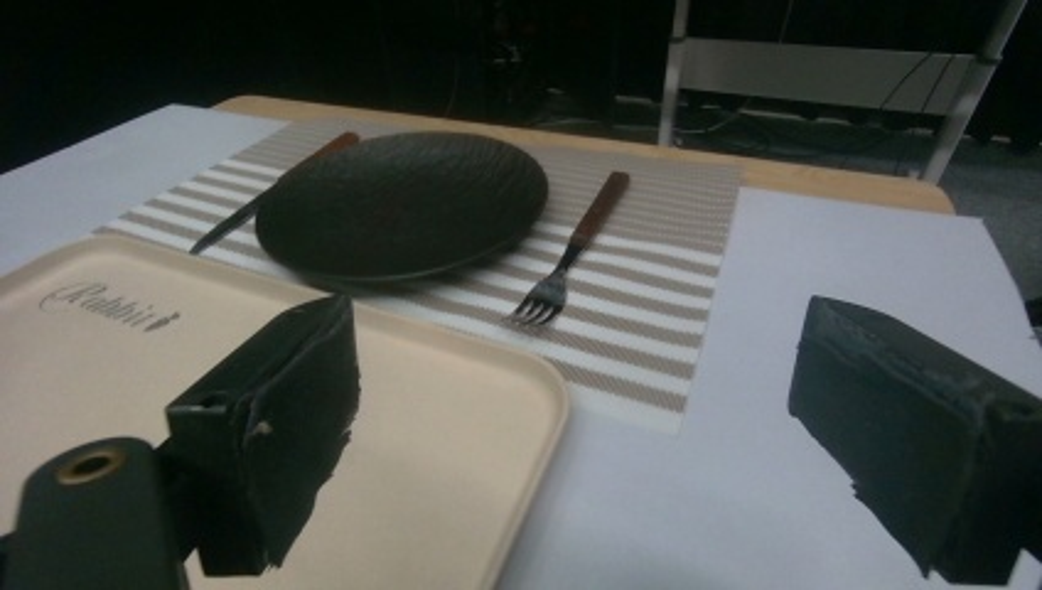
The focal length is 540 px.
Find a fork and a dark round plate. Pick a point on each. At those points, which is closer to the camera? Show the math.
Fork: at (566, 256), depth: about 35.1 cm
Dark round plate: at (404, 205), depth: about 40.3 cm
Depths: 35.1 < 40.3
Answer: fork
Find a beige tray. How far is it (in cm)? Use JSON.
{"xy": [111, 369], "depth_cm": 29.1}
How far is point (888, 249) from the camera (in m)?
0.347
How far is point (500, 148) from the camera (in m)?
0.438
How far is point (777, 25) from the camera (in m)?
1.661
